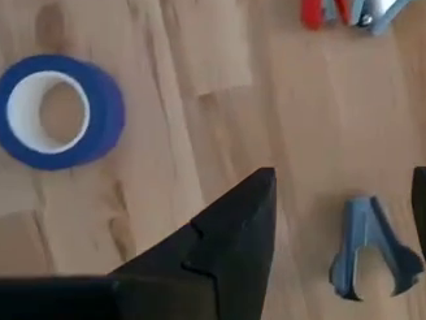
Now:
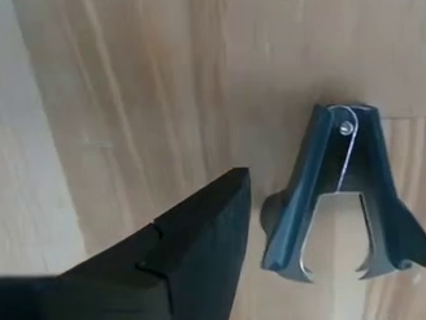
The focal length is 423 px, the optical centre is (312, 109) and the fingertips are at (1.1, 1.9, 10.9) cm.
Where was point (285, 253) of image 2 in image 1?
[345, 281]
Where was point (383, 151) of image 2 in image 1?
[386, 220]
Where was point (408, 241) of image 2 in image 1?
[411, 265]
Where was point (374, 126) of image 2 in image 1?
[378, 206]
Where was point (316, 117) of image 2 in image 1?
[346, 207]
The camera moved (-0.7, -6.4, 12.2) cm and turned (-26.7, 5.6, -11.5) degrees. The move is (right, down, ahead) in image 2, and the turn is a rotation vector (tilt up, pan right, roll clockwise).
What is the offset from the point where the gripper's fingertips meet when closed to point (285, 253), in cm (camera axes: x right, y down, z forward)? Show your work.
Match in image 1: (345, 281)
Lens distortion: small
Without the rotation = (345, 281) rotated by (26.7, -5.6, 11.5) degrees = (289, 75)
Parallax in y = 75 − 253 = -178 px
Pixels from centre = 75 − 109 = -34 px
Depth = (focal length × move down − pixels from centre × move ahead) ÷ parallax = (423 × (-6.4) − (-34) × 12.2) ÷ (-178) = (-2707.2 − (-414.8)) ÷ (-178) = -2292.4 ÷ (-178) = 12.9 cm
Right of the camera = (x − centre x) × depth ÷ focal length = (285 − 312) × 12.9 ÷ 423 = -0.8 cm
Down from the camera = (y − centre y) × depth ÷ focal length = (253 − 109) × 12.9 ÷ 423 = 4.4 cm
Offset = (right, down, depth) − fingertips = (-0.8, 4.4, 12.9) − (1.1, 1.9, 10.9) = (-1.9, 2.5, 2.0) cm
Would closing now pinch that exact spot? no
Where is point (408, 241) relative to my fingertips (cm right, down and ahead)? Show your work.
Match in image 1: (411, 265)
Lens distortion: small
Without the rotation = (411, 265) rotated by (26.7, -5.6, 11.5) degrees = (352, 73)
Parallax in y = 73 − 241 = -168 px
Pixels from centre = 73 − 109 = -36 px
Depth = (focal length × move down − pixels from centre × move ahead) ÷ parallax = (423 × (-6.4) − (-36) × 12.2) ÷ (-168) = (-2707.2 − (-439.2)) ÷ (-168) = -2268 ÷ (-168) = 13.5 cm
Right of the camera = (x − centre x) × depth ÷ focal length = (408 − 312) × 13.5 ÷ 423 = 3.1 cm
Down from the camera = (y − centre y) × depth ÷ focal length = (241 − 109) × 13.5 ÷ 423 = 4.2 cm
Offset = (right, down, depth) − fingertips = (3.1, 4.2, 13.5) − (1.1, 1.9, 10.9) = (2.0, 2.3, 2.6) cm
Would closing now pinch that exact spot? no
